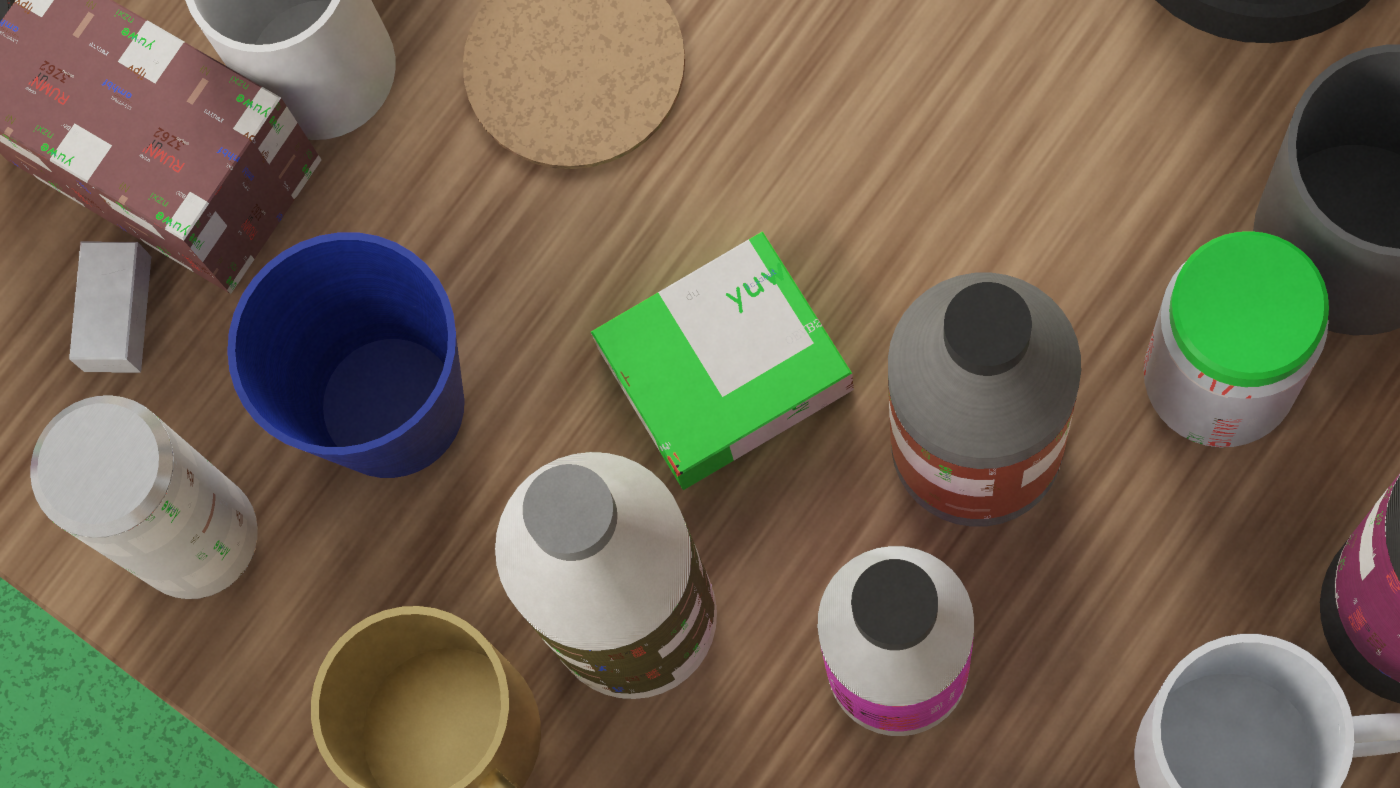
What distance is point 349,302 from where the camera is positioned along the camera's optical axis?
1047 millimetres

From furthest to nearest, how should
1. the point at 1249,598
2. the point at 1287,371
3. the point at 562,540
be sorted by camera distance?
the point at 1249,598 > the point at 1287,371 > the point at 562,540

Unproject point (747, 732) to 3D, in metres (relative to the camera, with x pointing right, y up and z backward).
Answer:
(0.019, -0.134, -1.034)

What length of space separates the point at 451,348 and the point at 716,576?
5.97 inches

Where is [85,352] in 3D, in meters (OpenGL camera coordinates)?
(-0.254, 0.017, -1.075)

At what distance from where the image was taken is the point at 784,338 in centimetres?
104.6

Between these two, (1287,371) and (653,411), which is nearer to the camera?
(1287,371)

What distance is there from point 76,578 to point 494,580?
174 mm

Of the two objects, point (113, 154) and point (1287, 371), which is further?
point (113, 154)

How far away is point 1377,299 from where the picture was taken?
39.62 inches

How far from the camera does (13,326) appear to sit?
1.103 metres

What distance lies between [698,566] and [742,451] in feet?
0.347

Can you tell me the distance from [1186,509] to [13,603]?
1.145 m

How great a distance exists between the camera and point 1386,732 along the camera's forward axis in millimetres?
944

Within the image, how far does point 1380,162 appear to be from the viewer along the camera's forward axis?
106.8 centimetres

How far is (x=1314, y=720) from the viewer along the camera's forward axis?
0.993 metres

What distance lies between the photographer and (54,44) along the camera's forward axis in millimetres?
1053
